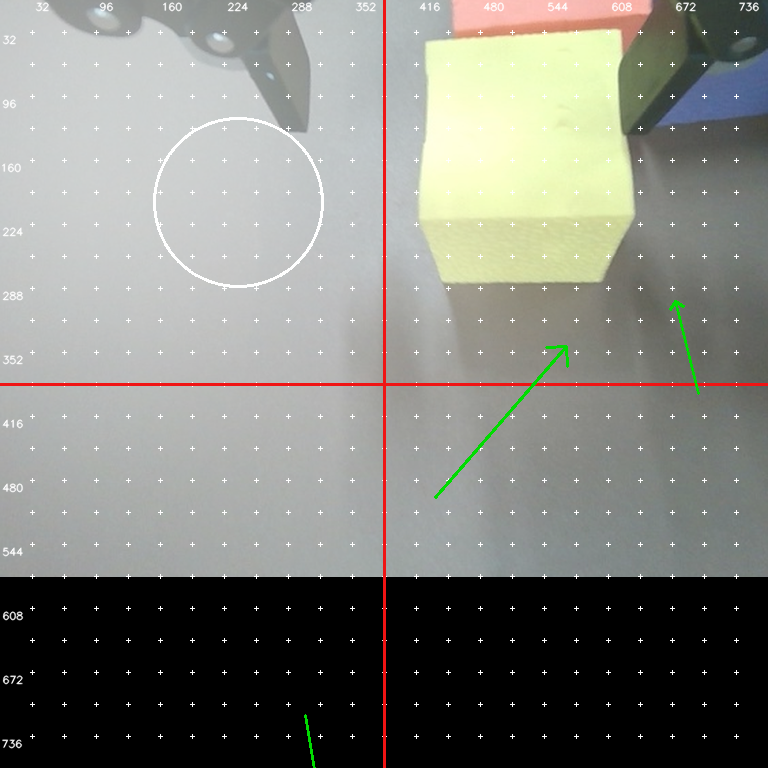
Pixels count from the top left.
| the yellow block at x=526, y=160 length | 82 millimeters |
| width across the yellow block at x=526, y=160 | 57 millimeters |
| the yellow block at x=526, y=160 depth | 147 millimeters |
